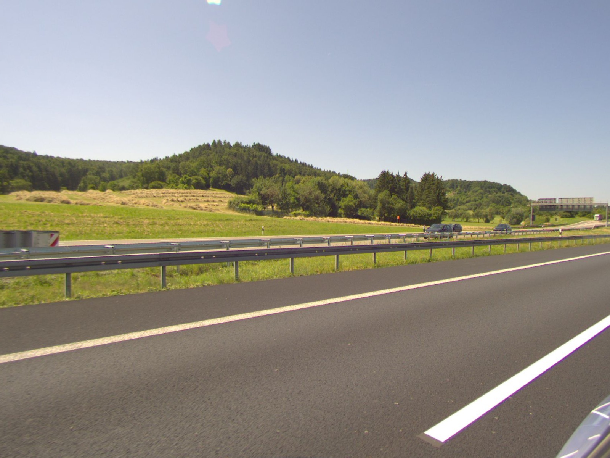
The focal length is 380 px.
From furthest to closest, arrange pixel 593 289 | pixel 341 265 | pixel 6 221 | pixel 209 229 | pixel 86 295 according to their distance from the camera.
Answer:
pixel 209 229
pixel 6 221
pixel 341 265
pixel 593 289
pixel 86 295

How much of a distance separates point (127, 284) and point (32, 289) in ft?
6.25

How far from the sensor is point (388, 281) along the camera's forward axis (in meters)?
10.2

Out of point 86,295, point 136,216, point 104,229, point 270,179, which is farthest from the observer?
point 270,179

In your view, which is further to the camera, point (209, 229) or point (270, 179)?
point (270, 179)

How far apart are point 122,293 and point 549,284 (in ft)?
33.9

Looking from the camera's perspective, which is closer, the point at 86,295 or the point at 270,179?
the point at 86,295

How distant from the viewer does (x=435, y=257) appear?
16.8m

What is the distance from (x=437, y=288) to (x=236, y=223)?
116 feet

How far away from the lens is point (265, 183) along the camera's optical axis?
7244cm

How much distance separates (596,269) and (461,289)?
25.8 ft

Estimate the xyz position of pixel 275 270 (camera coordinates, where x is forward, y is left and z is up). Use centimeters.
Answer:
(1236, 98, -130)

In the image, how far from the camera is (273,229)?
145 ft

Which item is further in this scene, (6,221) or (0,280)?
(6,221)

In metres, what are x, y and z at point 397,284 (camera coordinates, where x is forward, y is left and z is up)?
(9.46, -2.30, -1.33)

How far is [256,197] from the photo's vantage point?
6887cm

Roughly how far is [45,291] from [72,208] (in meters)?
30.1

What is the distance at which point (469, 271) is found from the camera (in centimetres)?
1217

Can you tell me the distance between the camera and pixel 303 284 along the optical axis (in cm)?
940

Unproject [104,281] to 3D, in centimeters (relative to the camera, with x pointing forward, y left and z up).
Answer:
(948, 504, -127)

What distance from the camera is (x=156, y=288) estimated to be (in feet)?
28.4

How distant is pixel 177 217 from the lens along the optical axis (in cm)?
3846

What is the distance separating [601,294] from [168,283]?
9.83 m
